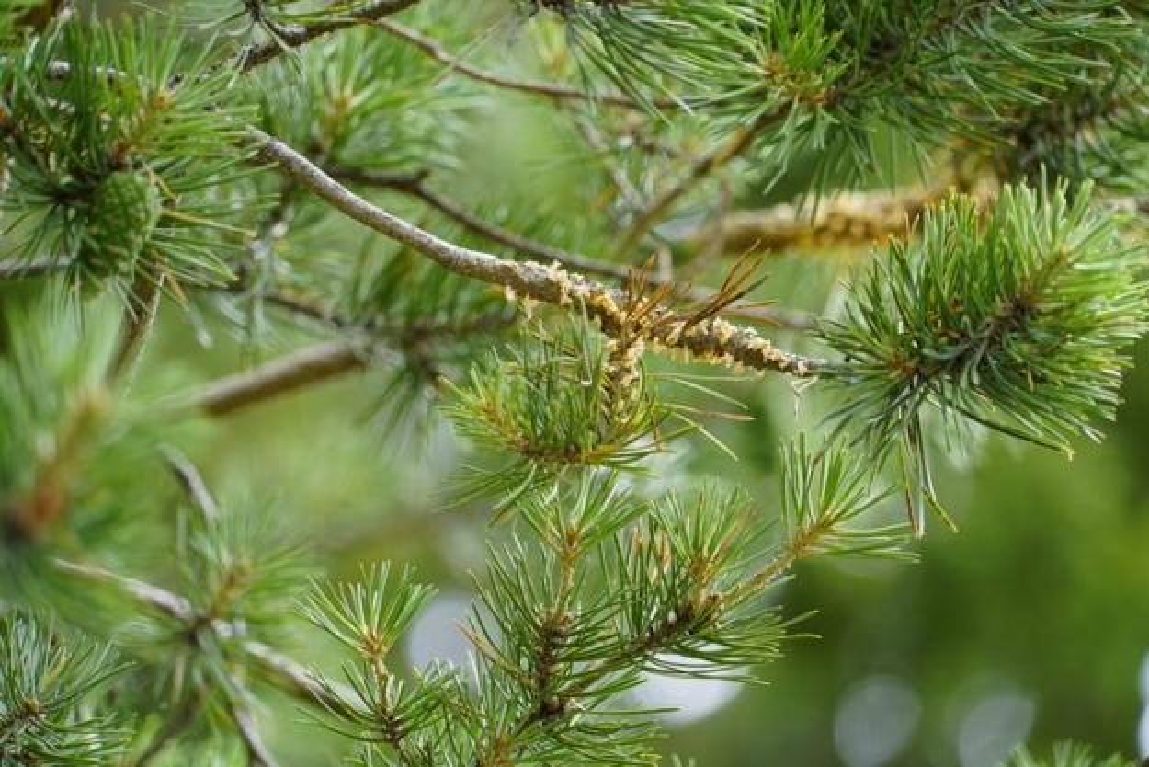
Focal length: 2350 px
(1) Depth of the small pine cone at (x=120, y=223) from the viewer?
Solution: 81.2 centimeters
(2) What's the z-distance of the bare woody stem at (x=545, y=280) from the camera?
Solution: 84.6 centimeters
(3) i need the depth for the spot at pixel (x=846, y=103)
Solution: 95.7 centimeters
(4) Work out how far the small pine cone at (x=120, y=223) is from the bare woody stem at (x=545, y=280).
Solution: 15.1 centimeters
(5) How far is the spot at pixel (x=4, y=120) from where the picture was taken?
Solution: 81.5 centimeters
